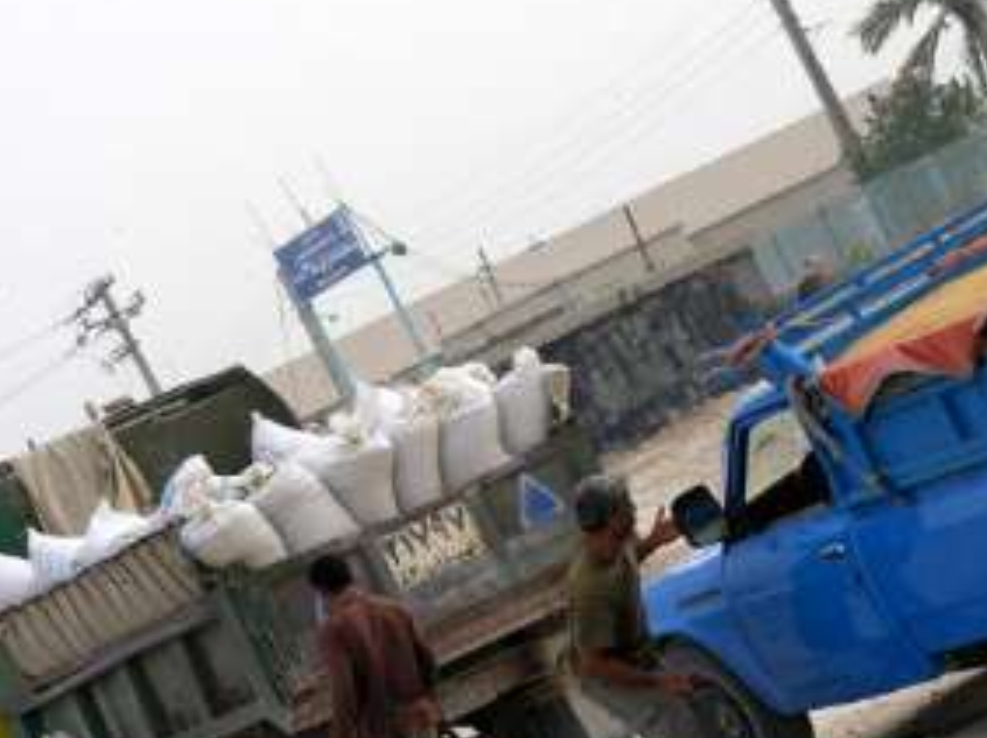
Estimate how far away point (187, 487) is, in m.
12.859
